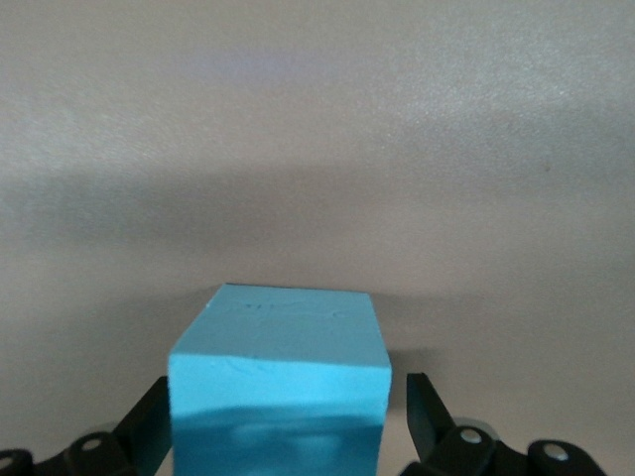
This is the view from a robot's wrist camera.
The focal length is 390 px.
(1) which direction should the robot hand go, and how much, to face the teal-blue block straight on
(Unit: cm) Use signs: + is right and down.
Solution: [+0.0, -3.1]
